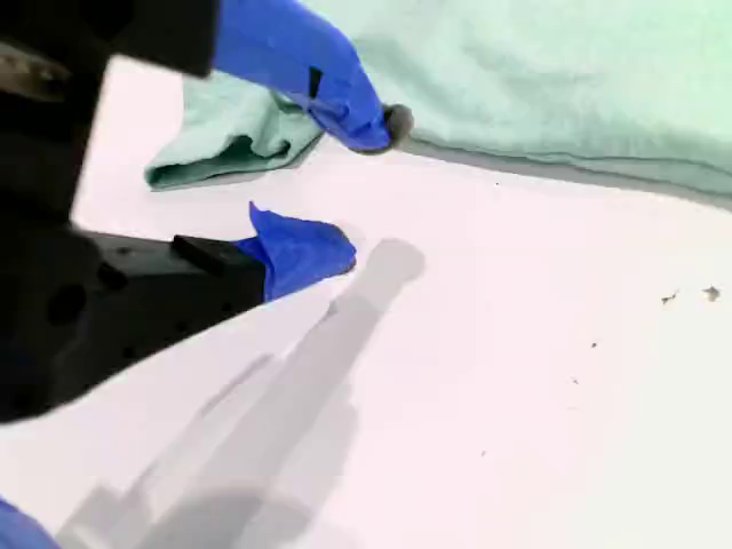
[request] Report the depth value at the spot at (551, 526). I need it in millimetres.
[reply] I'd say 111mm.
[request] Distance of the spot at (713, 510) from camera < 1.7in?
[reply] No.
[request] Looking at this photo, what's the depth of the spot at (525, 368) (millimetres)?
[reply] The spot at (525, 368) sits about 133mm away.
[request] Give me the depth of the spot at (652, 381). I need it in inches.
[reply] Roughly 4.9in.
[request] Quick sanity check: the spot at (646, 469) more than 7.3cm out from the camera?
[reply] Yes.
